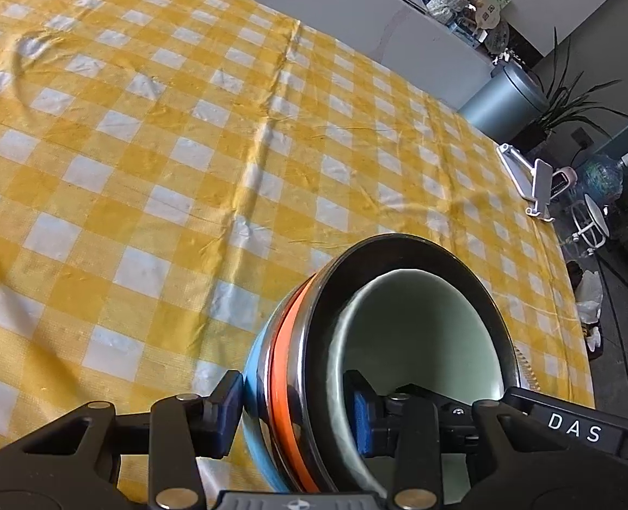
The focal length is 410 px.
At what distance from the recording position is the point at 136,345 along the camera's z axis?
209mm

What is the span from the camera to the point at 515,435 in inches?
3.26

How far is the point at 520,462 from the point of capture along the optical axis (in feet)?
0.208

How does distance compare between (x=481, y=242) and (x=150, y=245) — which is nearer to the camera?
(x=150, y=245)

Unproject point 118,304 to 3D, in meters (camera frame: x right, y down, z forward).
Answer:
(-0.113, 0.027, 0.215)

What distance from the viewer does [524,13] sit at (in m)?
1.452

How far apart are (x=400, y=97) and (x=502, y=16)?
4.882ft

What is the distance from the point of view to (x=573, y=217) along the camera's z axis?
1.869 meters

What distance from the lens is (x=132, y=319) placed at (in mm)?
215

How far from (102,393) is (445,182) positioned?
428mm

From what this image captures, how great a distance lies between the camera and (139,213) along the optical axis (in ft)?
0.821

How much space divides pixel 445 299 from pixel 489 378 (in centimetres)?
4.3

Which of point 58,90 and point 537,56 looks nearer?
point 58,90

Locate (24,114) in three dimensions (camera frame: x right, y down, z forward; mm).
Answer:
(-216, -111, 236)

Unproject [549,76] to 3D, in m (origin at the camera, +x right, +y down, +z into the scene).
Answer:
(1.209, -0.932, 1.683)

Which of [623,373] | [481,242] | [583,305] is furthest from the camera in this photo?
[623,373]

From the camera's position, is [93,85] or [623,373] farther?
[623,373]

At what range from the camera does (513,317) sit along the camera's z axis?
417 mm

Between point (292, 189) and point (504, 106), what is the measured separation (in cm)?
144.4

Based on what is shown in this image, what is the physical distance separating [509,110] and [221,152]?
1.485 metres

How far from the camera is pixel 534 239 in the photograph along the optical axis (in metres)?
0.552

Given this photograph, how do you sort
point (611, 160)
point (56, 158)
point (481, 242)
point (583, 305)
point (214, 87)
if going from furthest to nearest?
point (611, 160)
point (583, 305)
point (481, 242)
point (214, 87)
point (56, 158)

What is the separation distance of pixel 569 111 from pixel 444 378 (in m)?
2.064
